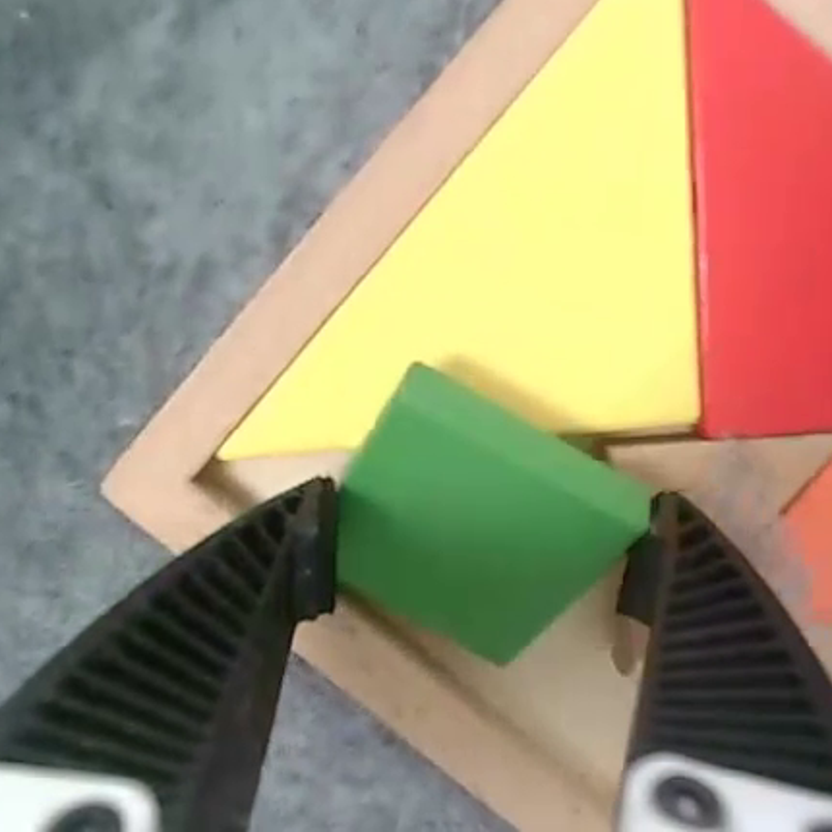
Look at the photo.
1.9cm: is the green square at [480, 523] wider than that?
yes
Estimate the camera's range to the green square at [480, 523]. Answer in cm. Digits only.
11.3
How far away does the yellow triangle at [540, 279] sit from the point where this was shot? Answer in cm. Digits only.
11.8
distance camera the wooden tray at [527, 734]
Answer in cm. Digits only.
13.3
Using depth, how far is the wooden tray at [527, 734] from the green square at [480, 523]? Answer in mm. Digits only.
41
